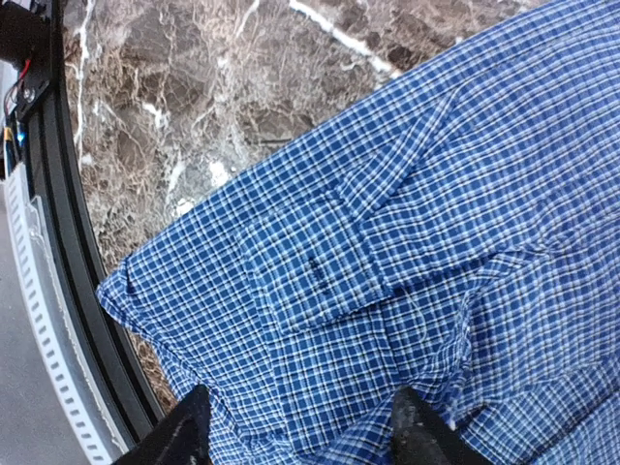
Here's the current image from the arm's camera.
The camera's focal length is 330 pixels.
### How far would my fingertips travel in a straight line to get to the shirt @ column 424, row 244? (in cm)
7.8

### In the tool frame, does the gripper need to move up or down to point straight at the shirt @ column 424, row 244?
up

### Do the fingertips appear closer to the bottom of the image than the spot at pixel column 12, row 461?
no

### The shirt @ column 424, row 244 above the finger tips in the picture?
yes

